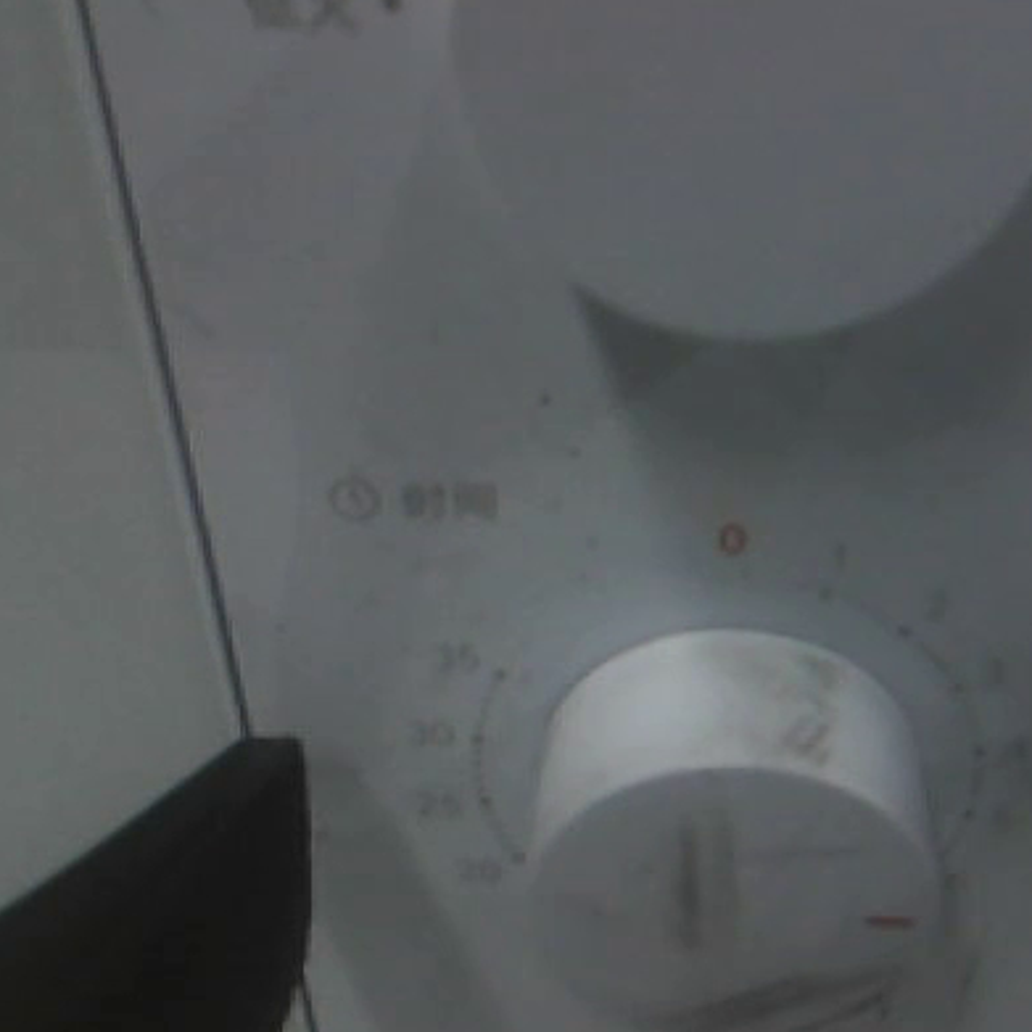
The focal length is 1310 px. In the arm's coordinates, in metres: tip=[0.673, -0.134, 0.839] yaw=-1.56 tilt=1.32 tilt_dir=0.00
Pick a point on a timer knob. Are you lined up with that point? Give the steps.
Timer knob: at (732, 843)
Where the gripper would land if lowered straight down: (692, 828)
Offset right in the picture ~ 0.003 m
Offset up in the picture ~ -0.007 m
Picture right, in the arm's axes = (cos(yaw), sin(yaw)) = (cos(-1.56), sin(-1.56)) = (0.011, -1.000)
Picture up, in the arm's axes = (-sin(yaw), cos(yaw)) = (1.000, 0.011)
Move = offset right * picture right + offset up * picture up = 0.003 * (0.011, -1.000) + (-0.007) * (1.000, 0.011) = (-0.007, -0.003) m
Target = tip + move = (0.673, -0.134) + (-0.007, -0.003) = (0.666, -0.137) m
Distance to move = sqrt((-0.007)**2 + (-0.003)**2) = 0.008 m
Lined up (within 0.02 m)? 0.008 < 0.02, so yes
